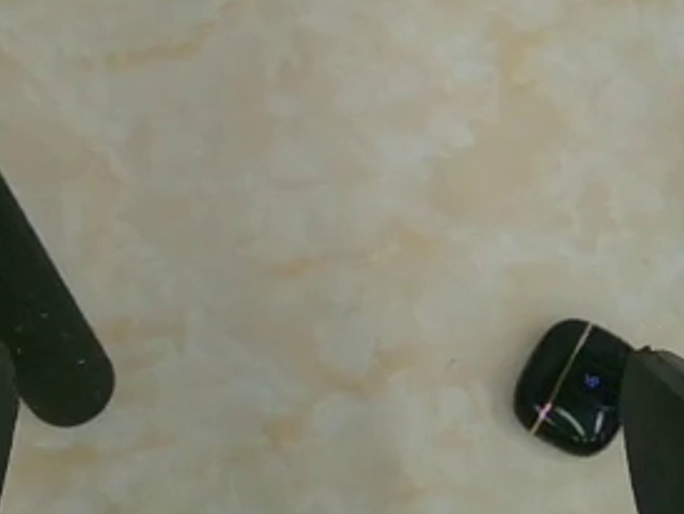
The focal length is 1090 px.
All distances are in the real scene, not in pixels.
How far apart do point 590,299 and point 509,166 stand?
0.072 m

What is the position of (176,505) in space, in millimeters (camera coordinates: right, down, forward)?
(-68, 101, 440)

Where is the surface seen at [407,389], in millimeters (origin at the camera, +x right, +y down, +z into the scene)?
(27, 56, 459)

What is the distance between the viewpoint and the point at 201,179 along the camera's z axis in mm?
499

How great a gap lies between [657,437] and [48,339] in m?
0.283

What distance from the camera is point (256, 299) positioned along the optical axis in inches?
18.72

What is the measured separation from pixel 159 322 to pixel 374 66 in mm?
162

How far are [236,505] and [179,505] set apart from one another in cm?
2.3

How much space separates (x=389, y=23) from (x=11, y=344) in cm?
26.0

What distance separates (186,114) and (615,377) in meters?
0.229

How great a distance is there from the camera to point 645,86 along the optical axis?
519mm

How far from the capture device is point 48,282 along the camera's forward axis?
358 millimetres

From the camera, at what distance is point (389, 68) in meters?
0.523

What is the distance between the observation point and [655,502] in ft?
0.443

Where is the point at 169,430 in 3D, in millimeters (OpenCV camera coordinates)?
(-73, 72, 452)

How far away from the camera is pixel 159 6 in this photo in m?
0.538

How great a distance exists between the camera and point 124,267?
48.1cm

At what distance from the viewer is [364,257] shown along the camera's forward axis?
19.05 inches
